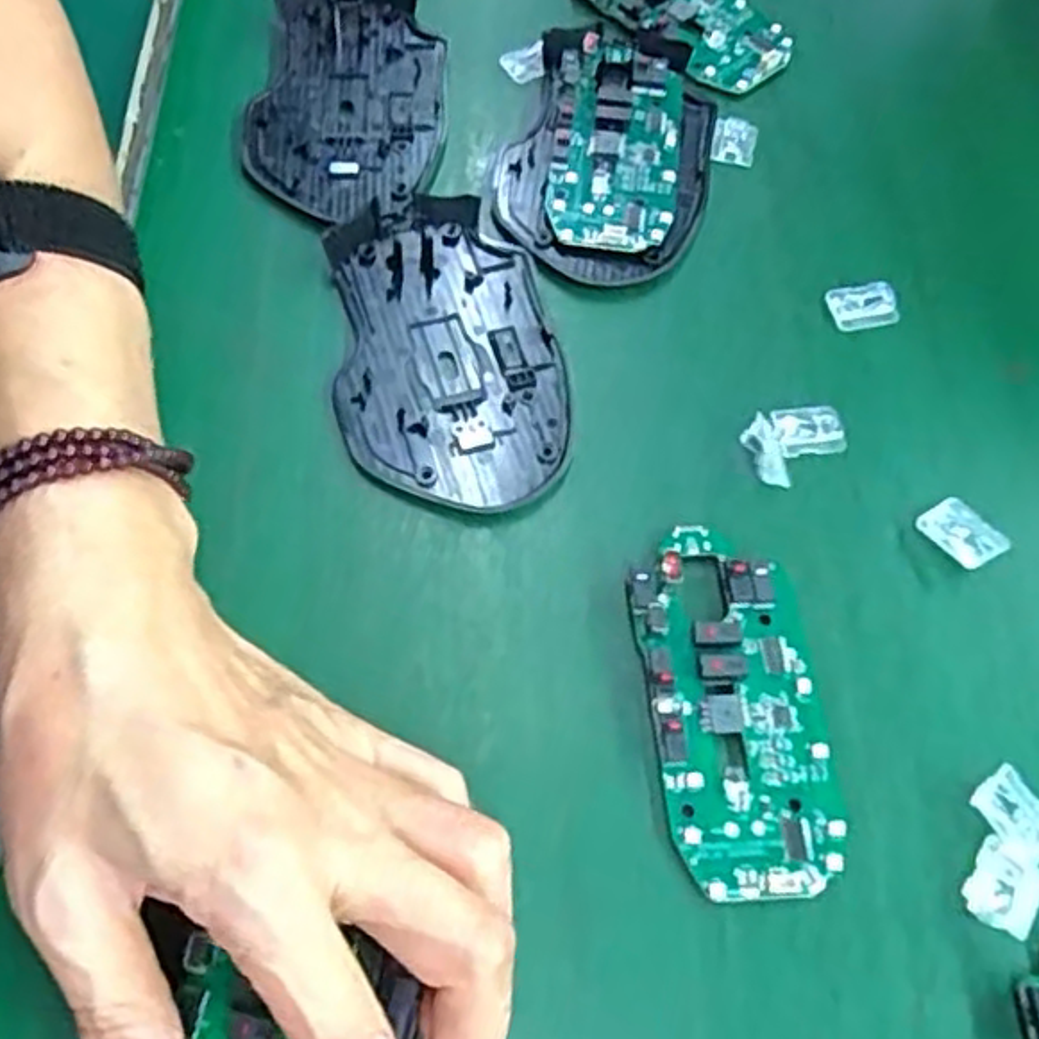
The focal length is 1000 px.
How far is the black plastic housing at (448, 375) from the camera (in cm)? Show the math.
Edges: (458, 195), (458, 511)
Real size ≈ 10.4 cm
Apparent size = 511 - 195 = 316 px
Distance from the camera = focal length · real size / apparent size = 1000 · 10.4 / 316 = 32.9 cm
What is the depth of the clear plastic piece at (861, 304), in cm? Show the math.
Edges: (827, 311), (897, 299)
Real size ≈ 2.4 cm
Apparent size = √((897 - 827)² + (311 - 299)²) = 71 px
Distance from the camera = focal length · real size / apparent size = 1000 · 2.4 / 71 = 33.8 cm
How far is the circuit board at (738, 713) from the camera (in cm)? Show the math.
Edges: (690, 525), (773, 902)
Real size ≈ 10.5 cm
Apparent size = √((773 - 690)² + (902 - 525)²) = 386 px
Distance from the camera = focal length · real size / apparent size = 1000 · 10.5 / 386 = 27.2 cm
